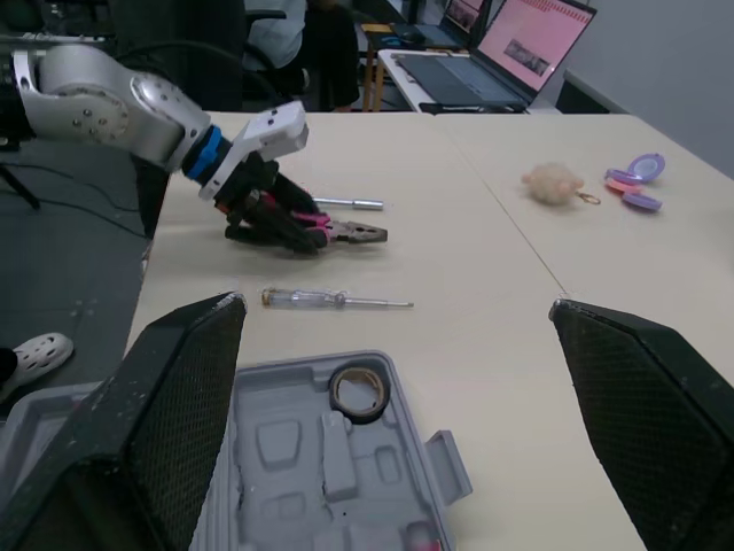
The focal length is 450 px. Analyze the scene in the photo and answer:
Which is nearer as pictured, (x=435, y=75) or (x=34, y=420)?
(x=34, y=420)

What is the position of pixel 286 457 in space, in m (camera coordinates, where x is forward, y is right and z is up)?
(0.277, -0.051, -0.111)

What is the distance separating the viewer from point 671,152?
2.309ft

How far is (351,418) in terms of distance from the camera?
0.973 feet

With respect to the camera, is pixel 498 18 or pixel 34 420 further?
pixel 498 18

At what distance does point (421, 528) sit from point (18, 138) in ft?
1.272

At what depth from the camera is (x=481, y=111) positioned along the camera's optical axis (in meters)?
1.003

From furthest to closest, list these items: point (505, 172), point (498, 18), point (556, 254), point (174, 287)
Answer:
point (498, 18) → point (505, 172) → point (556, 254) → point (174, 287)

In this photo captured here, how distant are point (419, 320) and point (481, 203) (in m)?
0.223

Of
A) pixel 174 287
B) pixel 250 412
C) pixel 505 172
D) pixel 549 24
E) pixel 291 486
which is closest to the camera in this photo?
pixel 291 486

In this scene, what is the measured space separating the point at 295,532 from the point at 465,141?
0.583 metres

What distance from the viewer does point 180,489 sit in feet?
0.218

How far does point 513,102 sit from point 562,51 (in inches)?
5.48

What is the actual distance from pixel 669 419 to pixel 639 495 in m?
0.016

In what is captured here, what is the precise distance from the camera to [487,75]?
1.164 metres

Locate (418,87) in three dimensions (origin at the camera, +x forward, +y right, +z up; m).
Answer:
(1.087, 0.122, 0.468)

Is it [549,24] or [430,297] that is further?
[549,24]

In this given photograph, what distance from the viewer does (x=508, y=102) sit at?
101.8cm

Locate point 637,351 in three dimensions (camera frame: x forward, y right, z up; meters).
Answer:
(0.073, 0.044, -0.012)

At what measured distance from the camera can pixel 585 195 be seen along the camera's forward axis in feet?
1.857

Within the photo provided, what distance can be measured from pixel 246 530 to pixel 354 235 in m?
0.266

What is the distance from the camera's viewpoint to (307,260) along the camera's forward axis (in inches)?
17.21

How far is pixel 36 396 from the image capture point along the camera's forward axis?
0.286 meters
